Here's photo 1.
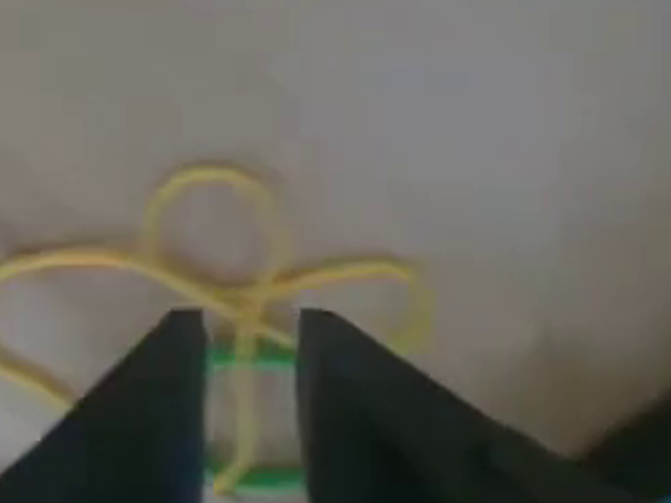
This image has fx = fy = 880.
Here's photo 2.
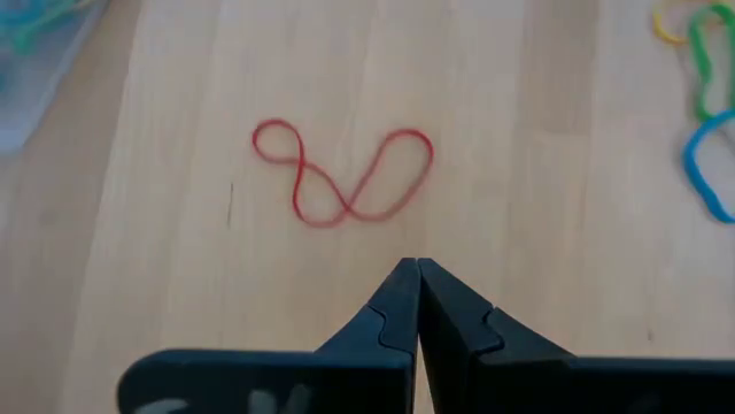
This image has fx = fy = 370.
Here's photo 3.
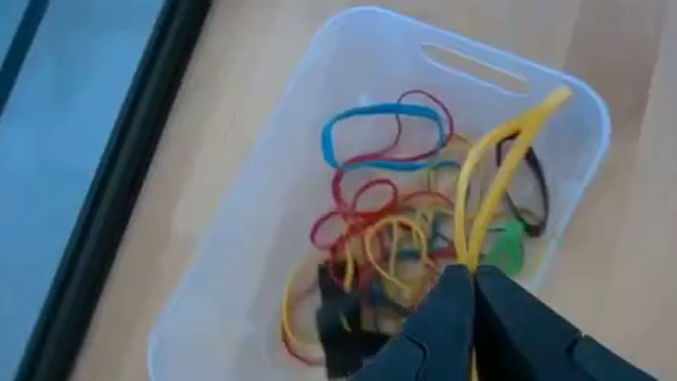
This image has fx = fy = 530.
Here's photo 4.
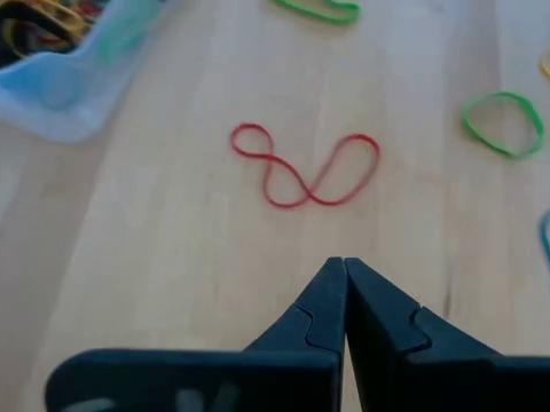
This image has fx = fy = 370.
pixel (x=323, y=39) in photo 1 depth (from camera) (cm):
15.7
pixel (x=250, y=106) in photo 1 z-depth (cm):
16.1
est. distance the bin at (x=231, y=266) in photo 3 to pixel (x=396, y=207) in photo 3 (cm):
10.4
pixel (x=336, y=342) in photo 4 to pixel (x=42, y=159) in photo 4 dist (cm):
26.2
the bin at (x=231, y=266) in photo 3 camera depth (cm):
31.9
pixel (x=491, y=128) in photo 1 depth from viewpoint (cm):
17.2
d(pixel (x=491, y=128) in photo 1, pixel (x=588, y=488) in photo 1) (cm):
11.2
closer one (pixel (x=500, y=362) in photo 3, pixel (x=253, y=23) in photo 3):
pixel (x=500, y=362) in photo 3
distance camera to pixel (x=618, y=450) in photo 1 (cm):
21.4
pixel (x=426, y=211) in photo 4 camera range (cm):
24.8
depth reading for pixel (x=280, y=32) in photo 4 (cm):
29.6
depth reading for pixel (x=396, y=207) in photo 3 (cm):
29.2
